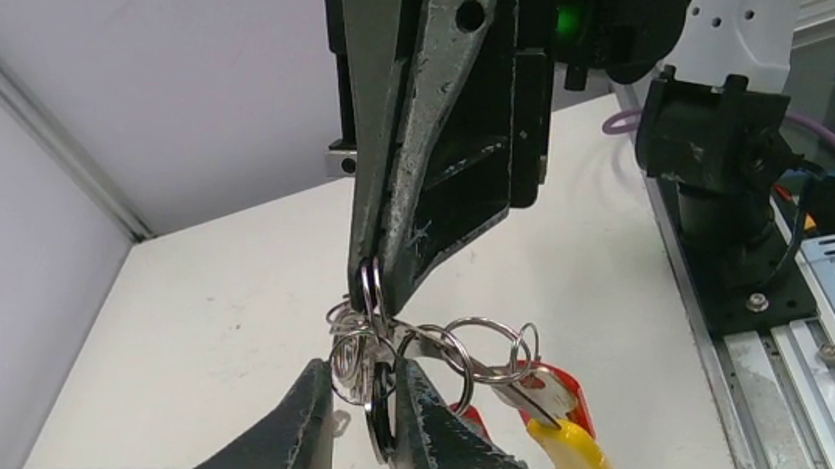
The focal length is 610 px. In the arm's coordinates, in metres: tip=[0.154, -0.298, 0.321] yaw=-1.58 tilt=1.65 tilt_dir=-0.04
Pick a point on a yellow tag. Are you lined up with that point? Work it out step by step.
Yellow tag: at (575, 452)
Spot straight below the gripper: (370, 373)
Offset right in the image ≈ 0.039 m
Offset up in the image ≈ -0.003 m
Image right, in the arm's axes = (cos(yaw), sin(yaw)) = (cos(-1.58), sin(-1.58)) = (-0.009, -1.000)
Image up, in the arm's axes = (-sin(yaw), cos(yaw)) = (1.000, -0.009)
Move = offset right · image right + offset up · image up = 0.039 · (-0.009, -1.000) + (-0.003) · (1.000, -0.009) = (-0.003, -0.039) m
New position = tip + move = (0.154, -0.298) + (-0.003, -0.039) = (0.151, -0.337) m
Distance to move = √((-0.003)² + (-0.039)²) = 0.039 m
Lined up (within 0.02 m)? 0.039 ≥ 0.02, so no
